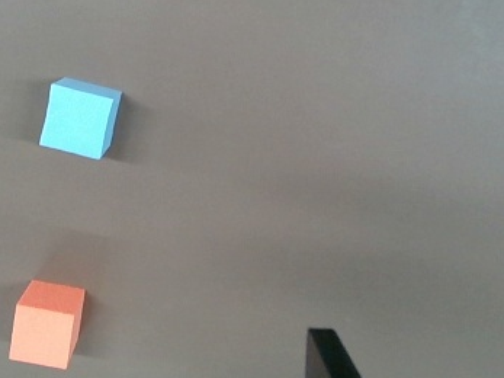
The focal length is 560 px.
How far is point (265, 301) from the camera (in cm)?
62.3
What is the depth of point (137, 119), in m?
0.586
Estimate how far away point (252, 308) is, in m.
0.625
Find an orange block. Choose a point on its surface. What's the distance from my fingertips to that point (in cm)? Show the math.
Where the fingertips would meet: at (146, 340), depth ≈ 16.4 cm
Orange block: at (50, 308), depth ≈ 57.4 cm
Ahead = object depth - fingertip depth = 57.4 - 16.4 = 41.0 cm
Right of the fingertips ≈ -12.6 cm
Down from the fingertips ≈ 11.7 cm
Total distance = sqrt(ahead^2 + right^2 + down^2) = sqrt(41.0^2 + (-12.6)^2 + 11.7^2) = 44.5 cm
